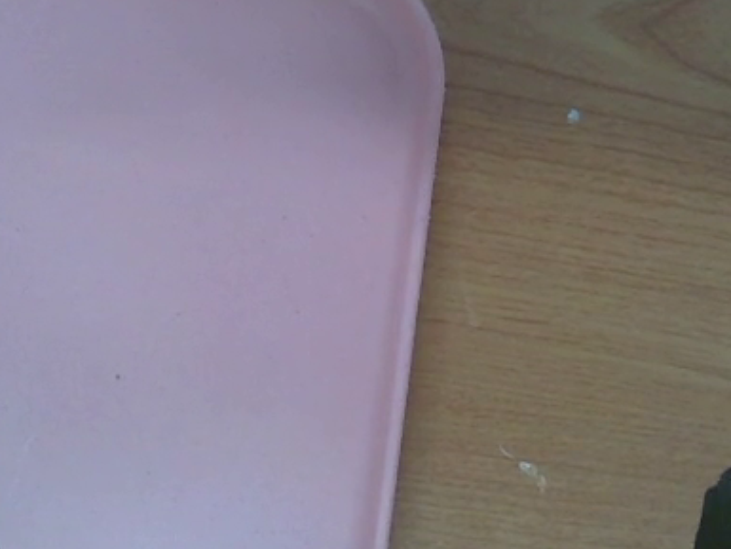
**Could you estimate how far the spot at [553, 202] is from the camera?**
The spot at [553, 202] sits about 17.9cm away.

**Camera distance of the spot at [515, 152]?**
Maybe 17.8cm.

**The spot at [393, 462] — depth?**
Roughly 17.5cm.

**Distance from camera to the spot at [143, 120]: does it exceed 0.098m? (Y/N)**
Y

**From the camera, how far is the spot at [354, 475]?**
Its depth is about 17.9cm.

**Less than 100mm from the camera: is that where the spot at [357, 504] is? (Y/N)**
N

